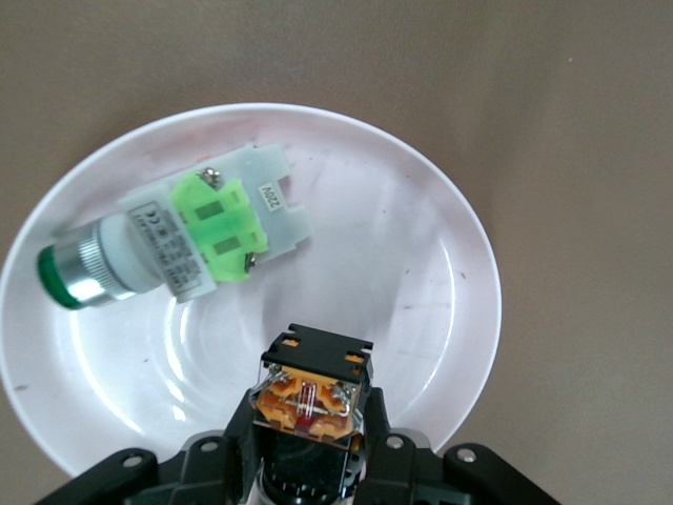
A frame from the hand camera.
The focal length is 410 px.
What's the z-distance of pixel column 401, row 418 from the camera?
Answer:
7.7 inches
Give me the range from the camera to pixel column 248, row 404.
Answer:
5.7 inches
Farther one, pixel column 583, row 140 or pixel column 74, row 23?
Answer:
pixel column 583, row 140
I want to know how far pixel column 211, row 125 is from the camera.
Answer:
4.8 inches
